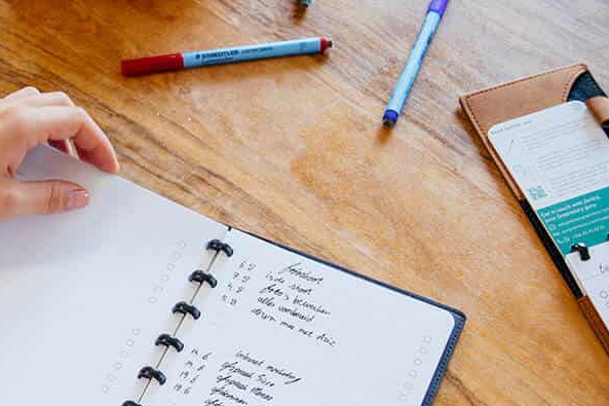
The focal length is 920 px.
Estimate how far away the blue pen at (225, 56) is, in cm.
94.8
